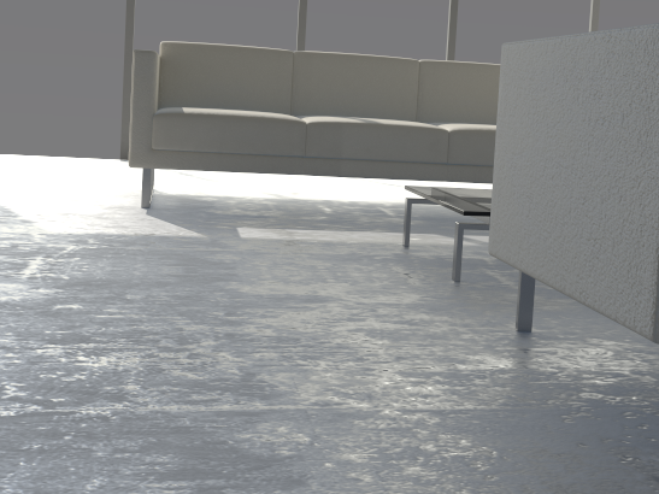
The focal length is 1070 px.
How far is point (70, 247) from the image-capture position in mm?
3044

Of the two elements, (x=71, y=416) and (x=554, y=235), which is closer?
(x=71, y=416)

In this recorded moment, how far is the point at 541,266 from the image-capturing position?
6.14 feet

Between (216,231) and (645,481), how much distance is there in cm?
234

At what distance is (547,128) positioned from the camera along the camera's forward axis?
1.86 meters

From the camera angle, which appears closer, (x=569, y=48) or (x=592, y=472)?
(x=592, y=472)

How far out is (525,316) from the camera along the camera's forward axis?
2.21m

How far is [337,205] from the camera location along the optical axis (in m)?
4.58

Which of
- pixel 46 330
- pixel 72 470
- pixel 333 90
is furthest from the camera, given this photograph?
pixel 333 90

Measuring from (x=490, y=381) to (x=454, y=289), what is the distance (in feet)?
2.86

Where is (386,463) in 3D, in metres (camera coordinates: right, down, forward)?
(0.07, 0.28, 1.38)

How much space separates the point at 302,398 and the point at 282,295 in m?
0.83

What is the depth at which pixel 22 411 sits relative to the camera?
60.8 inches

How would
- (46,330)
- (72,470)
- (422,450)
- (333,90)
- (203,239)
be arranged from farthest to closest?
(333,90) > (203,239) > (46,330) > (422,450) > (72,470)

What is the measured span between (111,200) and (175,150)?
0.41 m

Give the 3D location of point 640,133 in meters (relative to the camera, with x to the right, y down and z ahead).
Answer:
(0.44, -0.16, 1.48)

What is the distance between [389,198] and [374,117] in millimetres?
462

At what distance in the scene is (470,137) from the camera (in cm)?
421

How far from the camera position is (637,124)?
1485 mm

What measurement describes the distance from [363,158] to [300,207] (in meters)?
0.40

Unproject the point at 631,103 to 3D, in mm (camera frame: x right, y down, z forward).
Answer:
(437, -208, 1506)

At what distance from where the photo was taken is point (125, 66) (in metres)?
6.47
